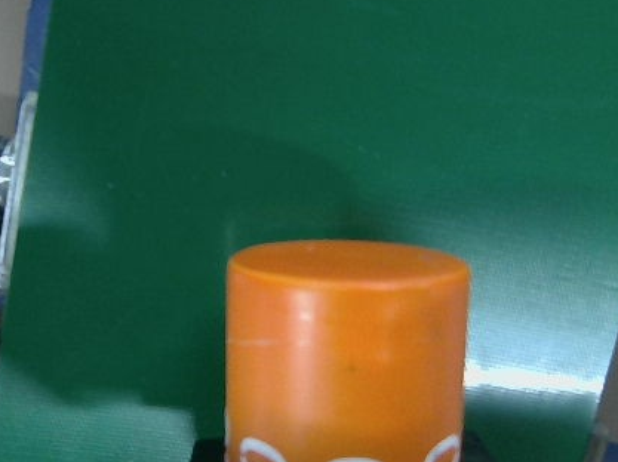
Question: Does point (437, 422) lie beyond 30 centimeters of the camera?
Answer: nope

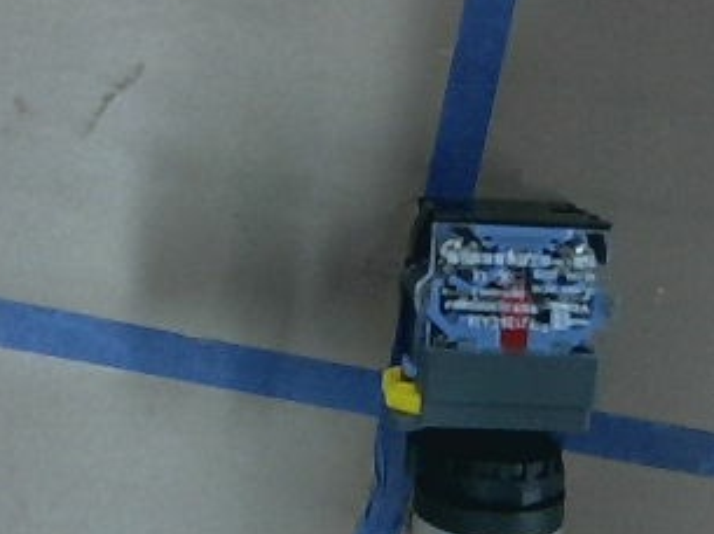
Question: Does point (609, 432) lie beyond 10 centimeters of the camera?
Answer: yep

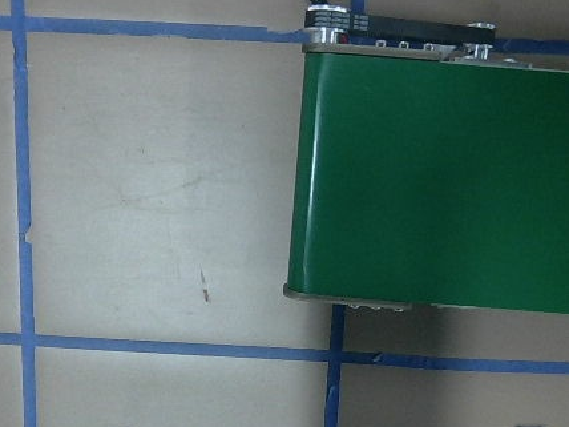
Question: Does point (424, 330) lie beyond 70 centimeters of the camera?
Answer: nope

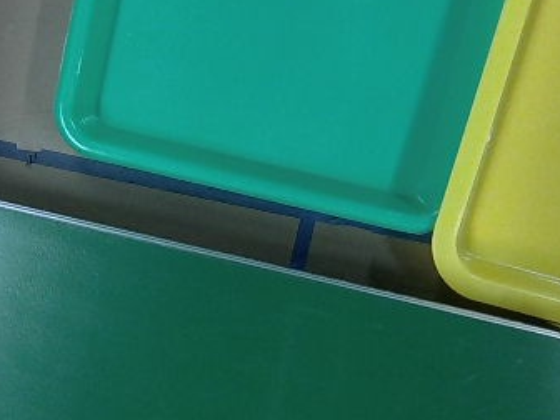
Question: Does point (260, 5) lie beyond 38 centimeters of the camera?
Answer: yep

